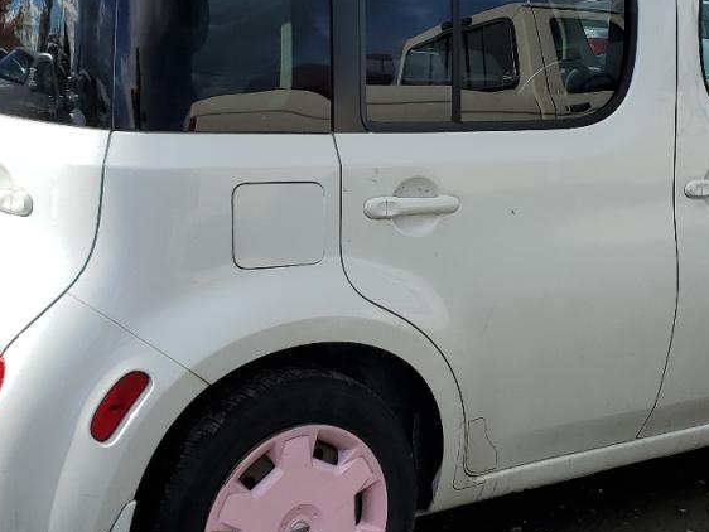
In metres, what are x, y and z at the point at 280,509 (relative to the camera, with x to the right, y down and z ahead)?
(-0.16, 0.54, 2.90)

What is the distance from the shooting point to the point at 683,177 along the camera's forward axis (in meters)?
3.44

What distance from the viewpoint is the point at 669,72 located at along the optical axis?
3419 millimetres

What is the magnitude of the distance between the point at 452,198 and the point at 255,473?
78cm

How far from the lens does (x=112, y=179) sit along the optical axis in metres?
2.62

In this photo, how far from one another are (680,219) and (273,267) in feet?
4.09

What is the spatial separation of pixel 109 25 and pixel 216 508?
1046mm

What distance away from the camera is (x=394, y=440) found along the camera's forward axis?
9.91ft

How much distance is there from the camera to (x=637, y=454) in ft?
11.9

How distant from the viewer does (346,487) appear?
9.78 feet

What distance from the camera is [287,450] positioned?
2.87 metres

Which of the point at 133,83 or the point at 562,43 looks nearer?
the point at 133,83

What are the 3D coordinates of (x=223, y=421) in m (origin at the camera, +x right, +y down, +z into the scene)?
(-0.28, 0.33, 2.76)

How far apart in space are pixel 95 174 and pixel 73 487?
2.08 feet

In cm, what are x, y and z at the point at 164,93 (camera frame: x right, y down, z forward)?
(-39, -36, 268)

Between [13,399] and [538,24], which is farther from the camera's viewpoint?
[538,24]

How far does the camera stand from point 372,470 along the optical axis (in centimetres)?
301

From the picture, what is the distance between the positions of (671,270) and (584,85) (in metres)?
0.56

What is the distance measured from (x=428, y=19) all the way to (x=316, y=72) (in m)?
0.34

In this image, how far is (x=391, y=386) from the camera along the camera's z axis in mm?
3144

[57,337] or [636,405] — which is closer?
[57,337]
